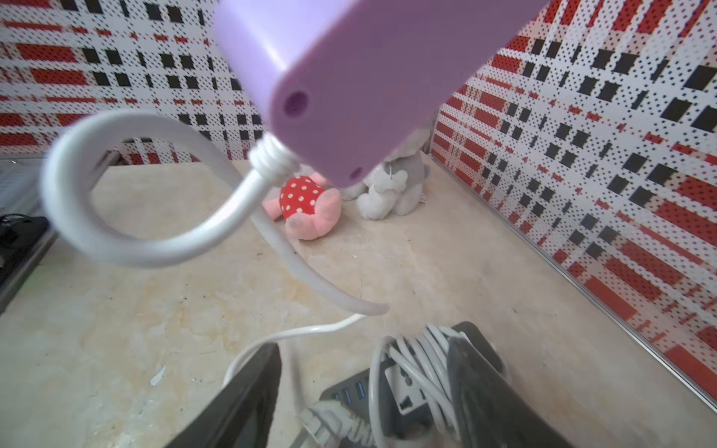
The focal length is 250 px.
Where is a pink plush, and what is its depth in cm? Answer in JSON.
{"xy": [307, 204], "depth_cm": 37.4}
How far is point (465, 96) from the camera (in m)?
0.618
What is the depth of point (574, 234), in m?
0.444
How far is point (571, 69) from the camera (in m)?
0.408
